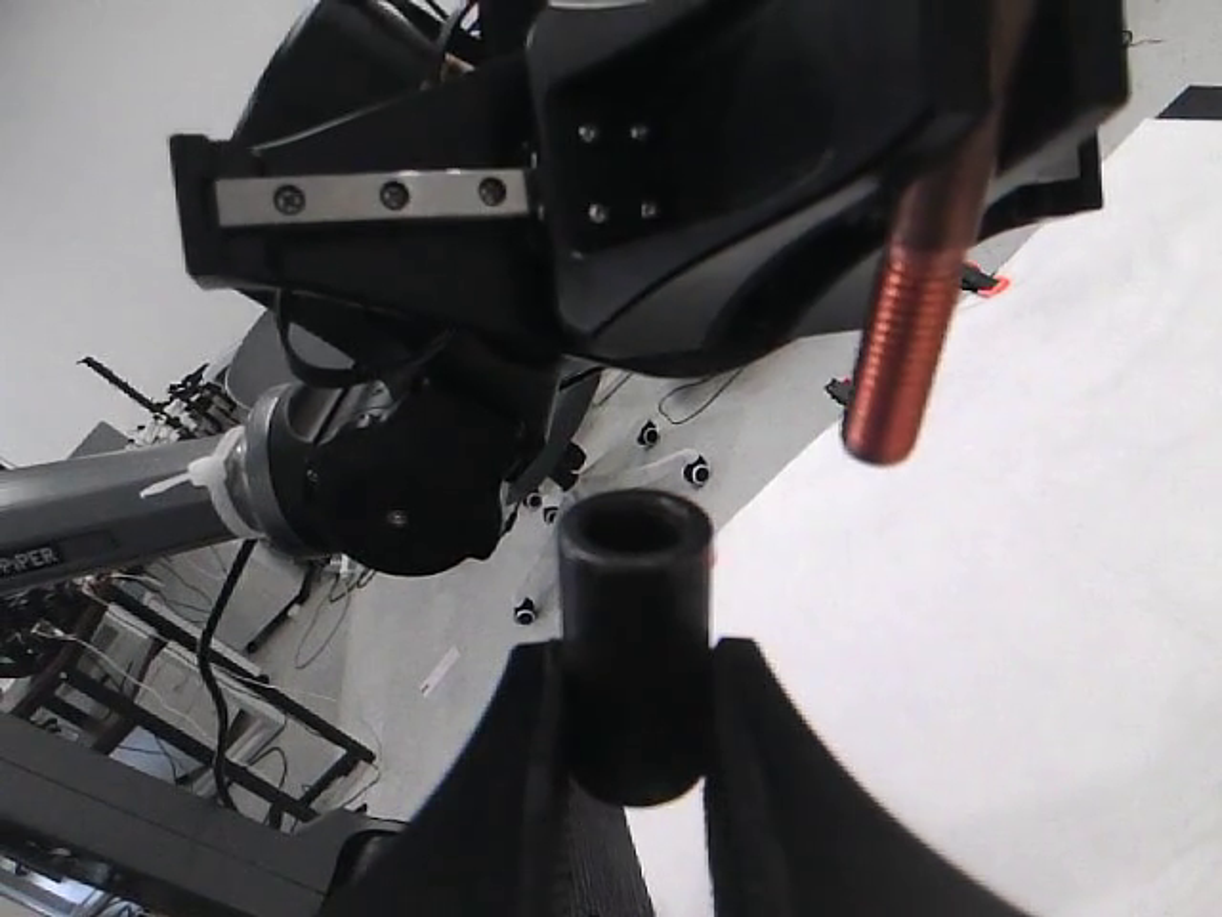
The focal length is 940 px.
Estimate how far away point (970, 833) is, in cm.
40.9
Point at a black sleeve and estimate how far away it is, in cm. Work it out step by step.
Location: (634, 633)
Endpoints: (635, 490), (635, 807)
Size in pixels = 807 − 490 = 317 px
Physical size ≈ 3.5 cm
Distance = focal length × physical size ÷ size in pixels = 940 × 3.5 ÷ 317 = 10.4 cm
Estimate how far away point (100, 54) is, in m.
3.310
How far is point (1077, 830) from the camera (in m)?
0.377
